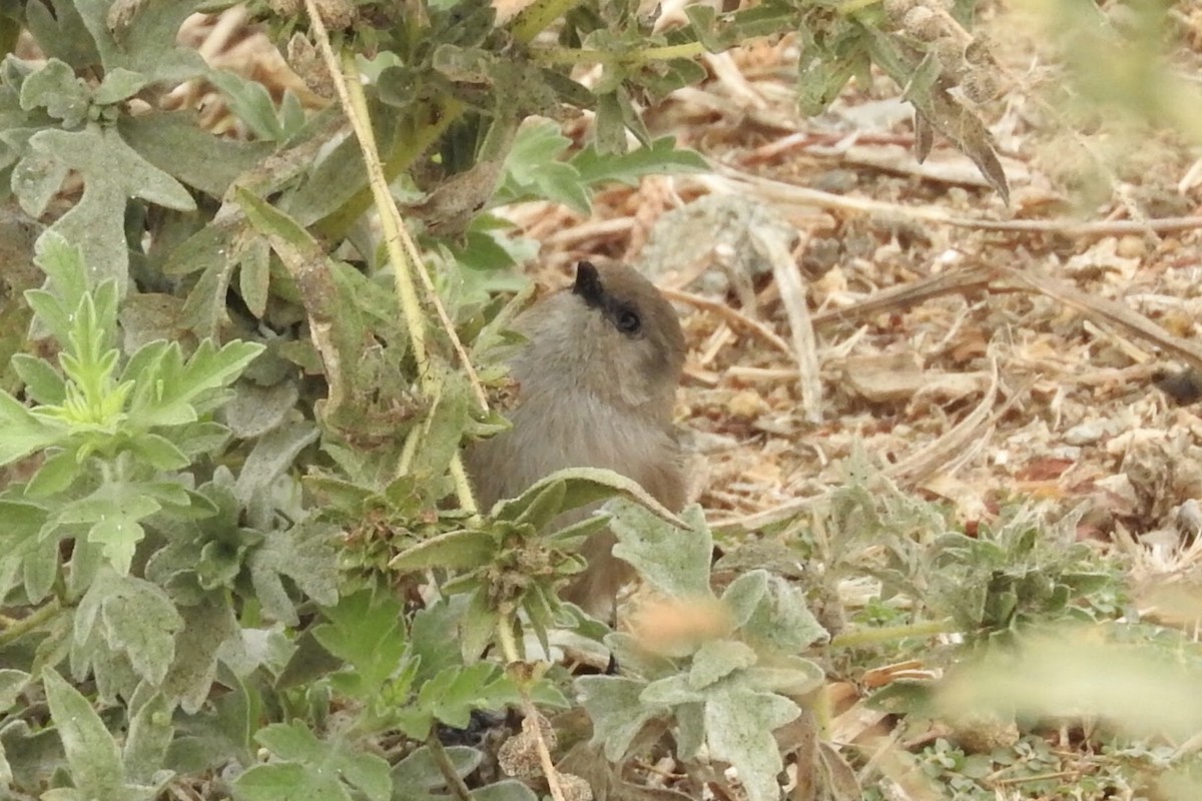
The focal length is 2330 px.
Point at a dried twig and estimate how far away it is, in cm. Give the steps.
Position in the image: (729, 317)
Opposite edges: (661, 287), (792, 349)
Apparent span = √((792 - 661)² + (349 - 287)²) = 145 px
True span ≈ 2.8 cm
Distance = focal length × true span / apparent span = 2330 × 2.8 / 145 = 45.0 cm
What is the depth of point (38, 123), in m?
0.29
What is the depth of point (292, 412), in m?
0.29
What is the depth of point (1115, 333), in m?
0.41
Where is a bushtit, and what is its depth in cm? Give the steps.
Position in the image: (593, 406)
Opposite edges: (566, 598), (612, 264)
Apparent span = √((612 - 566)² + (598 - 264)²) = 337 px
True span ≈ 5.7 cm
Distance = focal length × true span / apparent span = 2330 × 5.7 / 337 = 39.4 cm
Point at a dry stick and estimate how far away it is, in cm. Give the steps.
Position in the image: (794, 322)
Opposite edges: (773, 235), (821, 421)
Apparent span = √((821 - 773)² + (421 - 235)²) = 192 px
True span ≈ 3.6 cm
Distance = focal length × true span / apparent span = 2330 × 3.6 / 192 = 43.7 cm
